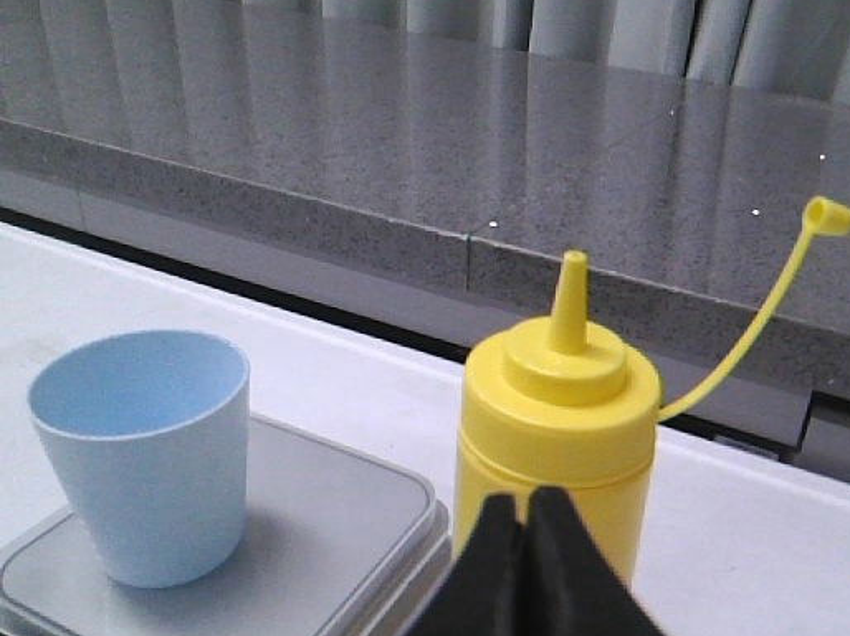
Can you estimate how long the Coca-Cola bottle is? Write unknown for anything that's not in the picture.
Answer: unknown
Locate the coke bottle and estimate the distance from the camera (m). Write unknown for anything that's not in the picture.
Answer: unknown
